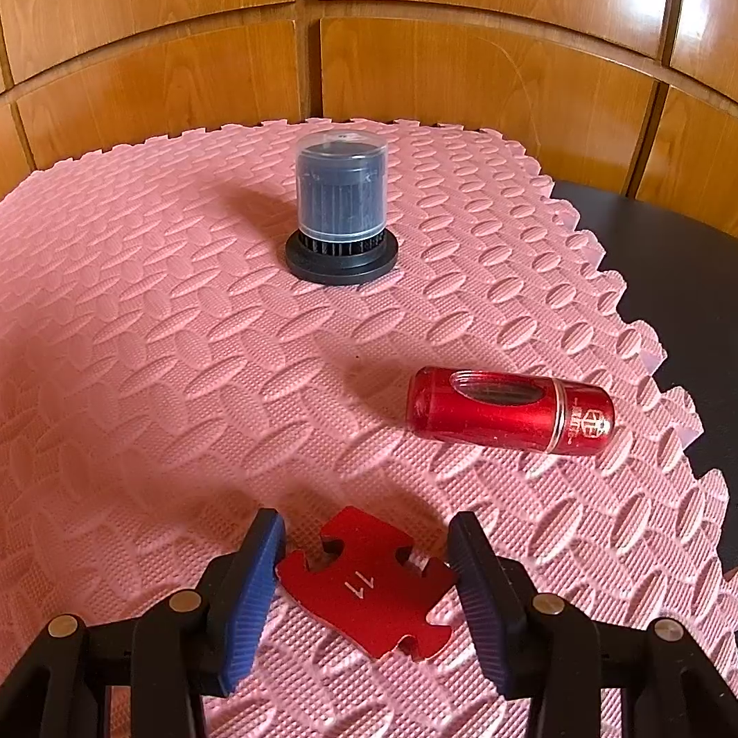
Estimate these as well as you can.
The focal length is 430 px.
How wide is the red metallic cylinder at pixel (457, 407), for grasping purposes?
2.4 cm.

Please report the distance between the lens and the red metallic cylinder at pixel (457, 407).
12.9 cm.

